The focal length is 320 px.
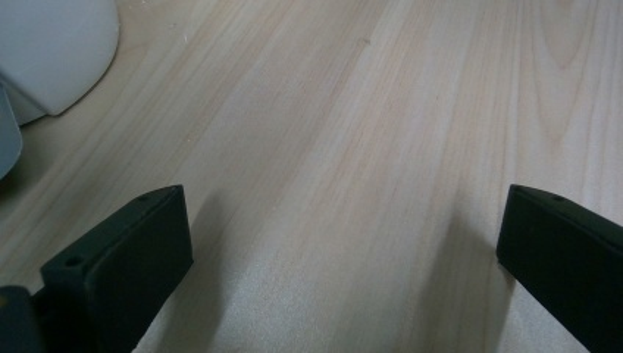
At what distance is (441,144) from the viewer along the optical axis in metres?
0.116

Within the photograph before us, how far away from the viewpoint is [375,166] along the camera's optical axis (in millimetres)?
111

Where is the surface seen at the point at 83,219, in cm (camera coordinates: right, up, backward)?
(-7.3, -1.4, -10.2)

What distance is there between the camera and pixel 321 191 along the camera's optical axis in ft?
0.351

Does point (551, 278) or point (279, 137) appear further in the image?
point (279, 137)

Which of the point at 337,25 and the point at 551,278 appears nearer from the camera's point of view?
the point at 551,278

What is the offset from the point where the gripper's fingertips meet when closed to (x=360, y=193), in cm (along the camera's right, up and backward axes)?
(0.7, 0.2, 0.7)

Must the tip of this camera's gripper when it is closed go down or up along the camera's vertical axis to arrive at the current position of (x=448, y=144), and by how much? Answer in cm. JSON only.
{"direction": "up", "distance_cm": 1.9}

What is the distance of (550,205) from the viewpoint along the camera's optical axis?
0.219 ft

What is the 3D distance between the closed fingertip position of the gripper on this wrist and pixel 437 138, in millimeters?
42

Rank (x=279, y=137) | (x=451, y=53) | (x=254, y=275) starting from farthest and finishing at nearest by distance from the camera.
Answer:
(x=451, y=53) → (x=279, y=137) → (x=254, y=275)

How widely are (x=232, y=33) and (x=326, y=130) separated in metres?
0.066

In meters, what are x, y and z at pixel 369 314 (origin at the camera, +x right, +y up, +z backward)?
(0.016, -0.039, -0.090)

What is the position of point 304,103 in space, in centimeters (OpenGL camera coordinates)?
(-0.3, 2.8, -12.4)

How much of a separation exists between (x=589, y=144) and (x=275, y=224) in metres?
0.118

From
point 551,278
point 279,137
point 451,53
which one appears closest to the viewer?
point 551,278

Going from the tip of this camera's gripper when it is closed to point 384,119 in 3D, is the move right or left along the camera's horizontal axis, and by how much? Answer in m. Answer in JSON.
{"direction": "right", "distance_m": 0.018}

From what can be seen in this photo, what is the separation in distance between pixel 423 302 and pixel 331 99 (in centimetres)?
7.8

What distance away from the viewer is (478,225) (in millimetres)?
102

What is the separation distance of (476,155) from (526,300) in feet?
0.161

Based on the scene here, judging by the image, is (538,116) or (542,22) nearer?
(538,116)

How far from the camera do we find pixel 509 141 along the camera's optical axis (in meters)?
0.117

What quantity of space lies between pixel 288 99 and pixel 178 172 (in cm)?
4.9

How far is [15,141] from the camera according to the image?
8.7 centimetres

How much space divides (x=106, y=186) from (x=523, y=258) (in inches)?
4.90

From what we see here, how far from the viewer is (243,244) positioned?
0.099 metres

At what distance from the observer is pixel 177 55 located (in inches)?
5.31
